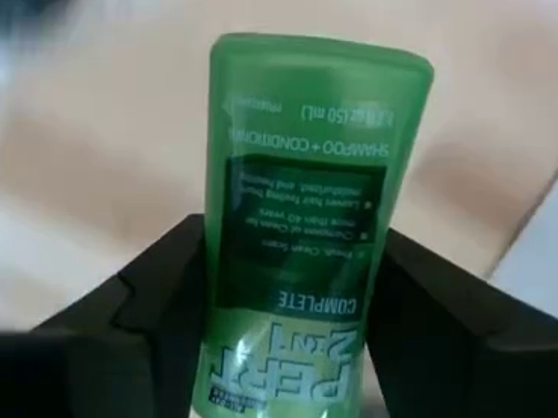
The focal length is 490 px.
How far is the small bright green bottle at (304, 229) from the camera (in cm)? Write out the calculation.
Real span ≈ 2.9 cm
Opposite edges: (205, 225), (387, 234)
Apparent span = sqrt((387 - 205)^2 + (234 - 225)^2) = 182 px
Distance = focal length * real span / apparent span = 490 * 2.9 / 182 = 7.8 cm
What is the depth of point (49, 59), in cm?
17.4
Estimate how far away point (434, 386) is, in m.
0.069
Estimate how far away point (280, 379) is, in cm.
8.0
